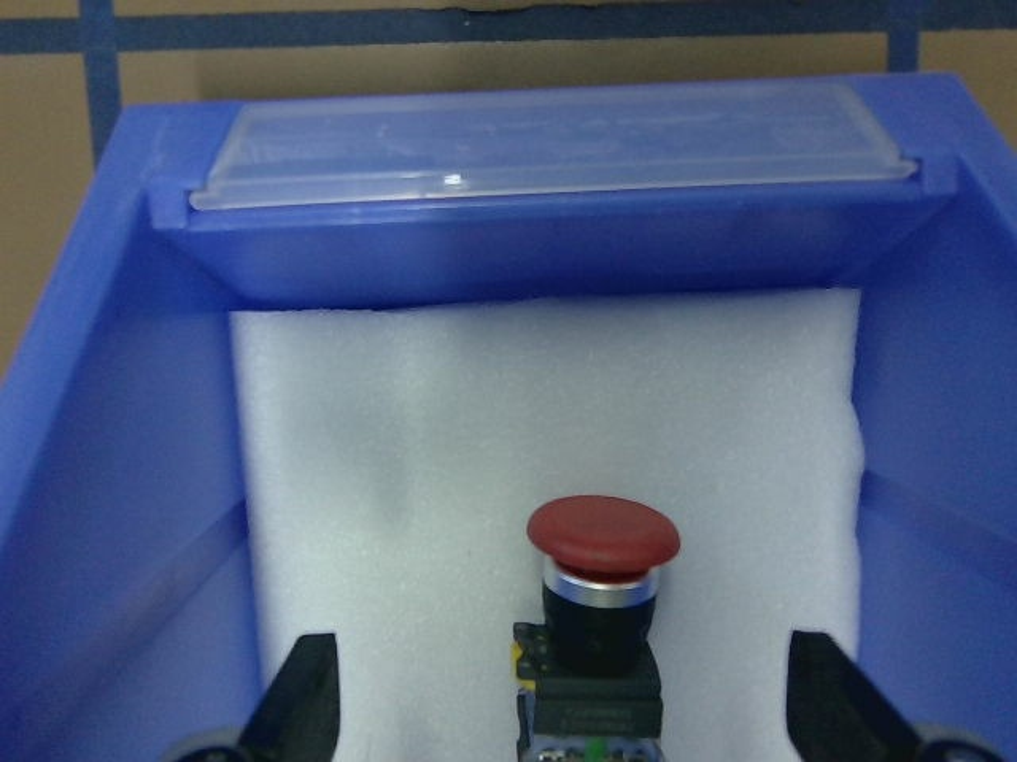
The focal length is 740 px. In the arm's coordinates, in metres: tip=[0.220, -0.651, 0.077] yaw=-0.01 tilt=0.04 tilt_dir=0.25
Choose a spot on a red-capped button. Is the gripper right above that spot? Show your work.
Red-capped button: at (603, 611)
Going straight down, the gripper lands at: (560, 608)
Offset right in the image ~ 0.010 m
Offset up in the image ~ 0.000 m
Image right, in the arm's axes = (cos(yaw), sin(yaw)) = (cos(-0.01), sin(-0.01)) = (1.000, -0.010)
Image up, in the arm's axes = (-sin(yaw), cos(yaw)) = (0.010, 1.000)
Move = offset right * image right + offset up * image up = 0.010 * (1.000, -0.010) + 0.000 * (0.010, 1.000) = (0.010, 0.000) m
Target = tip + move = (0.220, -0.651) + (0.010, 0.000) = (0.230, -0.651) m
Length of the move = sqrt(0.010**2 + 0.000**2) = 0.010 m
Lined up (within 0.02 m)? 0.010 < 0.02, so yes
